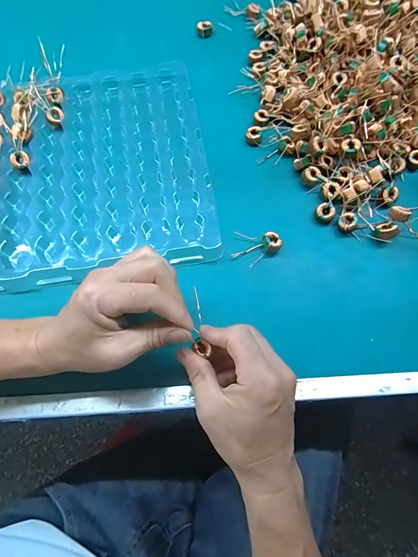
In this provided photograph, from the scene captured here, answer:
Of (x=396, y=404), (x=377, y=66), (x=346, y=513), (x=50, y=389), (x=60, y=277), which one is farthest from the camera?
(x=396, y=404)

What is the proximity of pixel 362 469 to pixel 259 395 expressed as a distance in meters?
0.903

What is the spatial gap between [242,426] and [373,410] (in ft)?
3.119

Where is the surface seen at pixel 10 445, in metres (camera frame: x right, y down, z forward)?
(-0.586, 0.496, 0.891)

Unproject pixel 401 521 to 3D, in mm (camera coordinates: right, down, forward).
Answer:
(518, 656, 811)

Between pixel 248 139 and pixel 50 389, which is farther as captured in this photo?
pixel 248 139

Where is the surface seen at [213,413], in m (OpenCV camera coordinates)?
(0.003, 0.102, 0.227)

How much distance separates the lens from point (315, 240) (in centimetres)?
34.5

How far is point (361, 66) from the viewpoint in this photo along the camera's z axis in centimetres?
38.0

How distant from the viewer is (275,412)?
216 mm

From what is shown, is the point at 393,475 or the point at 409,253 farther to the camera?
the point at 393,475

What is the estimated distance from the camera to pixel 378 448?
89.5 cm

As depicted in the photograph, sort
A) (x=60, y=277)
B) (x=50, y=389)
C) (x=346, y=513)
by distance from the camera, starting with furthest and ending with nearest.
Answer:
(x=346, y=513) → (x=60, y=277) → (x=50, y=389)

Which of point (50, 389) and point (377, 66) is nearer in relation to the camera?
point (50, 389)

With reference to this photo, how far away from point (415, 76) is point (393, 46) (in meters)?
0.045

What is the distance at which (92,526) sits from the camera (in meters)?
0.324

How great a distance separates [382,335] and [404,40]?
370 millimetres

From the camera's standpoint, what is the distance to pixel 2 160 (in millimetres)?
356

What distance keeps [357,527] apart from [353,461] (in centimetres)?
15.4

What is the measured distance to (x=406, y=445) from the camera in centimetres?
86.9

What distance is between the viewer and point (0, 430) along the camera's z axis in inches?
35.17

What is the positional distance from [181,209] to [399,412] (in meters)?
0.982

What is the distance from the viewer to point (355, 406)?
988 mm
